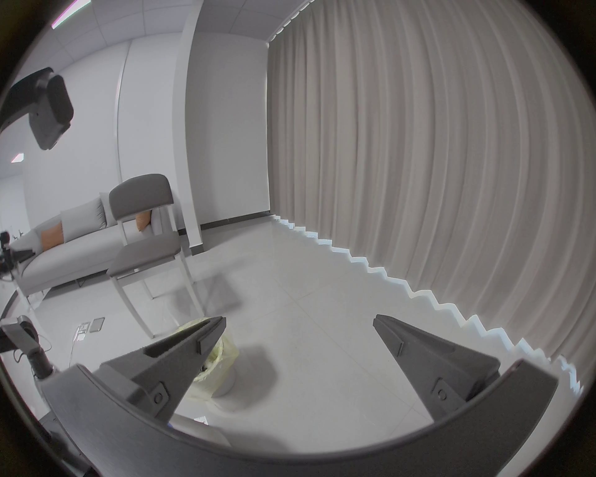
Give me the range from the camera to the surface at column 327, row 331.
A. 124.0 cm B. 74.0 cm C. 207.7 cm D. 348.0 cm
B. 74.0 cm

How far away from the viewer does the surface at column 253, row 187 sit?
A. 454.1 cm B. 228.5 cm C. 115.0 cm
B. 228.5 cm

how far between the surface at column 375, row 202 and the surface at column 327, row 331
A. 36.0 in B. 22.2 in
A. 36.0 in

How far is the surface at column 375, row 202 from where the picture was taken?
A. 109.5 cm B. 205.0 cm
A. 109.5 cm

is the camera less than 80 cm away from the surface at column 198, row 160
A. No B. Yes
A. No

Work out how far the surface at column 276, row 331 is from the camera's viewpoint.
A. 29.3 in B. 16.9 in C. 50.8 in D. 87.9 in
A. 29.3 in

